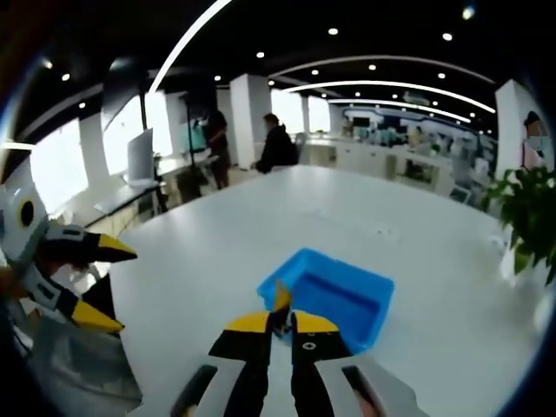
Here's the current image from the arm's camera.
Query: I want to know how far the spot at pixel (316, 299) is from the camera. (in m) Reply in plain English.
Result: The z-distance from the camera to the spot at pixel (316, 299) is 0.279m.
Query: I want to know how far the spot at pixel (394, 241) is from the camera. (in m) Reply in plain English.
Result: The z-distance from the camera to the spot at pixel (394, 241) is 0.401m.
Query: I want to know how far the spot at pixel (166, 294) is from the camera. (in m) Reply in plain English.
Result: The z-distance from the camera to the spot at pixel (166, 294) is 0.289m.
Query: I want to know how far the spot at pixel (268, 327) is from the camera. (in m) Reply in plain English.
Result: The z-distance from the camera to the spot at pixel (268, 327) is 0.079m.
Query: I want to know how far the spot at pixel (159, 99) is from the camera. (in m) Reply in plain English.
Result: The z-distance from the camera to the spot at pixel (159, 99) is 2.654m.
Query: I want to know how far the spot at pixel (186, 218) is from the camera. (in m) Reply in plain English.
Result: The z-distance from the camera to the spot at pixel (186, 218) is 0.579m.
